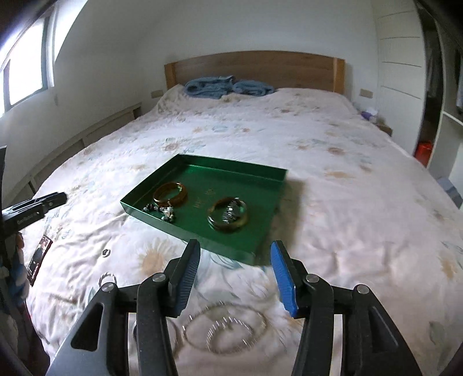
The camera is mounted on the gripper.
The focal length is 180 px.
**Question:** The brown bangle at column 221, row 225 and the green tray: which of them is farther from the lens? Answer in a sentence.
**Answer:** Of the brown bangle at column 221, row 225 and the green tray, the more remote from the camera is the green tray.

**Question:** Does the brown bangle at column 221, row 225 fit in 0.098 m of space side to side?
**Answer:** yes

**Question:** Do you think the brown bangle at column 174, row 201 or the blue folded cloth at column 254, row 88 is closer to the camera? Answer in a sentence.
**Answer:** Between the brown bangle at column 174, row 201 and the blue folded cloth at column 254, row 88, the lens is nearest to the brown bangle.

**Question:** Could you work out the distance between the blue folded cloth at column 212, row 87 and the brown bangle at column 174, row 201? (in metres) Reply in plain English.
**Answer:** Straight-line distance, the blue folded cloth at column 212, row 87 to the brown bangle at column 174, row 201: 1.287 m.

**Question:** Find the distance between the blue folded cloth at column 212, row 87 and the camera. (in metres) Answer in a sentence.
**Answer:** The distance from the camera to the blue folded cloth at column 212, row 87 is 1.259 m.

